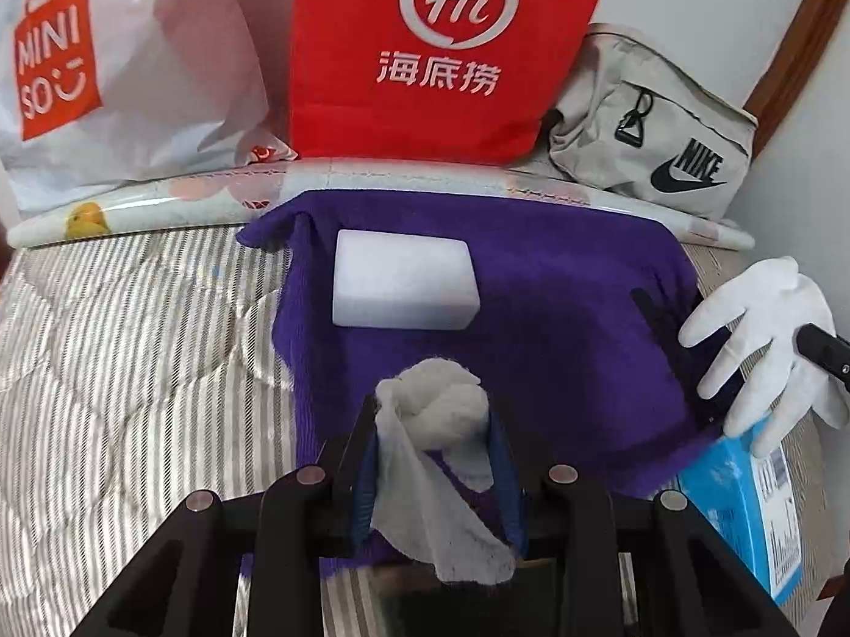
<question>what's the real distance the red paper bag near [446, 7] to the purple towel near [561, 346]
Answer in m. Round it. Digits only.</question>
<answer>0.25</answer>
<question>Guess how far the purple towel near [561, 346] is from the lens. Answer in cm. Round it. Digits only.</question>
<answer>25</answer>
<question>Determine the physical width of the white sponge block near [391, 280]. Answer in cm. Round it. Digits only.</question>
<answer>6</answer>
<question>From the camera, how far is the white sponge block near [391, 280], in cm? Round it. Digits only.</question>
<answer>20</answer>
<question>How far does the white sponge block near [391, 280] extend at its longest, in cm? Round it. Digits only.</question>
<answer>8</answer>
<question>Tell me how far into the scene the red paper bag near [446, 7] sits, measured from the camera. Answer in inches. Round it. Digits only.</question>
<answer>8</answer>
